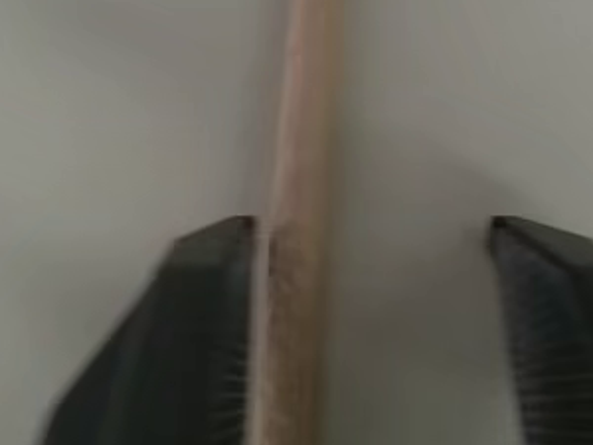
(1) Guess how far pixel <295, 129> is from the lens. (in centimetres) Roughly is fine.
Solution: About 10 centimetres.
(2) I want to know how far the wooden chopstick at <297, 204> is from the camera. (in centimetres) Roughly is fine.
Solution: Roughly 10 centimetres.
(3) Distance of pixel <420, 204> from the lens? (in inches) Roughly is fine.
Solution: 4 inches from the camera.
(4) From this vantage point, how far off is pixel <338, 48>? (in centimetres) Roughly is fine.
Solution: 11 centimetres from the camera.
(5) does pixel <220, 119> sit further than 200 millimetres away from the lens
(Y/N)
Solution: N
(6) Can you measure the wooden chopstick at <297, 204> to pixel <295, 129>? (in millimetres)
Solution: roughly 10 millimetres
